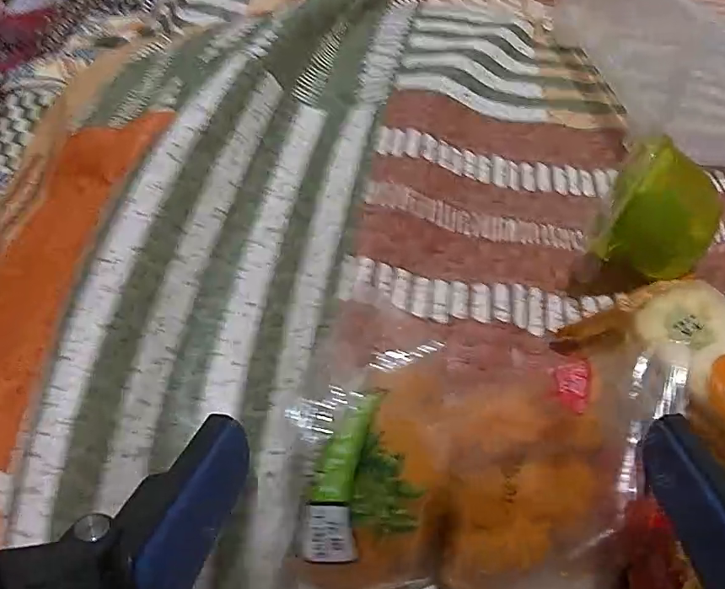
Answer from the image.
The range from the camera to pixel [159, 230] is 16.3cm.
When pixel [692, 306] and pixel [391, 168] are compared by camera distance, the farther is pixel [391, 168].
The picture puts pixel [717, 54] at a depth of 14.6cm.
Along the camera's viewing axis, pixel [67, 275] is 19.9cm out.
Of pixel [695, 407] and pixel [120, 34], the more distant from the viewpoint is pixel [120, 34].
